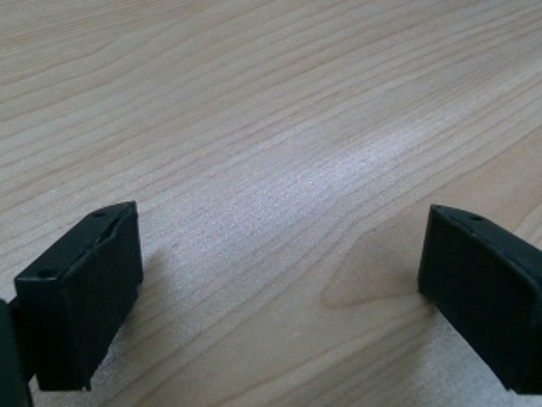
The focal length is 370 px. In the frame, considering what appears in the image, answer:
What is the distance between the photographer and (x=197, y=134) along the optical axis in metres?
0.128

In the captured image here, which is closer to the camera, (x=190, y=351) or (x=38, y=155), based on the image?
(x=190, y=351)

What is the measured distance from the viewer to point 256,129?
0.130 meters

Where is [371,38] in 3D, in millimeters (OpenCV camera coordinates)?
(42, -69, 156)

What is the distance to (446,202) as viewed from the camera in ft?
0.401

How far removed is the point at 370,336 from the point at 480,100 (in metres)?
0.100

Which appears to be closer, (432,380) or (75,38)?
(432,380)

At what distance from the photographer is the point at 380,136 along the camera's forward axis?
0.435ft

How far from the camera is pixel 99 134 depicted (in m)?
0.125

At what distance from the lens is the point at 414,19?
16.3 centimetres

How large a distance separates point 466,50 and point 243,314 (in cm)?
13.9

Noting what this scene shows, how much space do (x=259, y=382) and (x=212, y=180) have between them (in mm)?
61

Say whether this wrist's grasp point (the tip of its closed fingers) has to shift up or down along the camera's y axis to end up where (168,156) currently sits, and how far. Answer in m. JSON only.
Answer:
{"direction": "up", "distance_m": 0.023}

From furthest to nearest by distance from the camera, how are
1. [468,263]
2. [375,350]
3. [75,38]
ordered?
[75,38]
[375,350]
[468,263]

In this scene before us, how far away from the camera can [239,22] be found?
156 mm

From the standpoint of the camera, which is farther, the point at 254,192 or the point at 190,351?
the point at 254,192

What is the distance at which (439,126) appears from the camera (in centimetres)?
13.6

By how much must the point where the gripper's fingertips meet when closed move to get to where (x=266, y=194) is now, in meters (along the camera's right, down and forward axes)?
(-0.003, -0.011, 0.005)

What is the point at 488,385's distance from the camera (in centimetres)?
9.8

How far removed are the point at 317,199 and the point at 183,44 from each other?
0.086 meters

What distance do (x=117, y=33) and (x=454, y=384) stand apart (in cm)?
17.0

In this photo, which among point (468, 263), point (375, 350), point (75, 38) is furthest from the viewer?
point (75, 38)

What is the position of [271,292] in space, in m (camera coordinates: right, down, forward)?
(0.000, 0.025, 0.105)

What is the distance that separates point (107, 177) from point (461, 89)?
0.440ft

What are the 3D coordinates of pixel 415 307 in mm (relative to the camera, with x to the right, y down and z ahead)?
(40, 29, 106)

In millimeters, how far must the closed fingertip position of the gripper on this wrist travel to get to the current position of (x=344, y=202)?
24

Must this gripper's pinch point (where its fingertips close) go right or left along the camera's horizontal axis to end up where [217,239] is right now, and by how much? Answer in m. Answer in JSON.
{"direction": "left", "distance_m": 0.018}
